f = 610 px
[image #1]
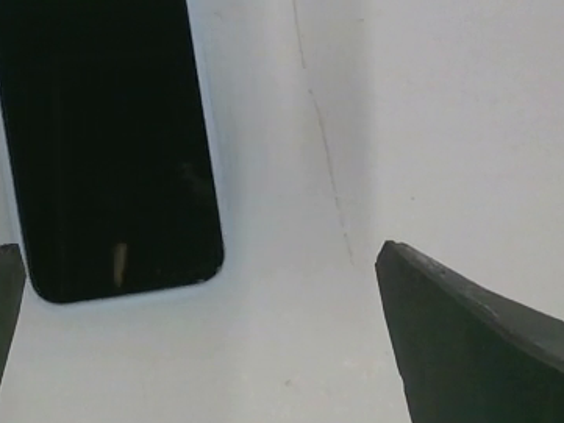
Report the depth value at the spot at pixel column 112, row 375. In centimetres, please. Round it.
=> 22 cm
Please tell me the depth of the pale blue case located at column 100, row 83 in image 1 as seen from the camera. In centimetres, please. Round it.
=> 20 cm
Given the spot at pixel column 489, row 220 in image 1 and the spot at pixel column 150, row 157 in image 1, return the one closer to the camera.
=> the spot at pixel column 150, row 157 in image 1
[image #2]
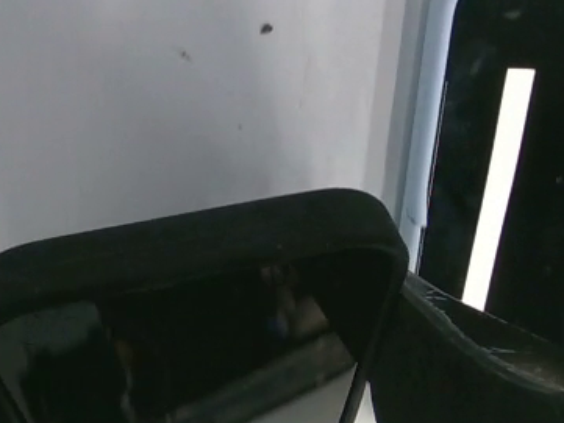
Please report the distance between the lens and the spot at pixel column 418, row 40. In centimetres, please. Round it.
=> 16 cm
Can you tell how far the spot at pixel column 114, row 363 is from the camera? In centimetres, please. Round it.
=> 11 cm
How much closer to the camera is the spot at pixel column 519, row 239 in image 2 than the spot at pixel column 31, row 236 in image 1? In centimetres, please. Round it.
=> 3 cm
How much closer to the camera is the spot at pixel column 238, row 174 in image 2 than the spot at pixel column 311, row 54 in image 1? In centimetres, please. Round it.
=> 6 cm
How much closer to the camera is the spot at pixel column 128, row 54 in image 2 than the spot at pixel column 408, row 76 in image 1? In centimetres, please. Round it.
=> 8 cm
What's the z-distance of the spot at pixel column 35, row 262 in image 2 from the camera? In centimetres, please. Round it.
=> 9 cm
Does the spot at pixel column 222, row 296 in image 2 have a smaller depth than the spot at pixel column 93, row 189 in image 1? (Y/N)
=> Y
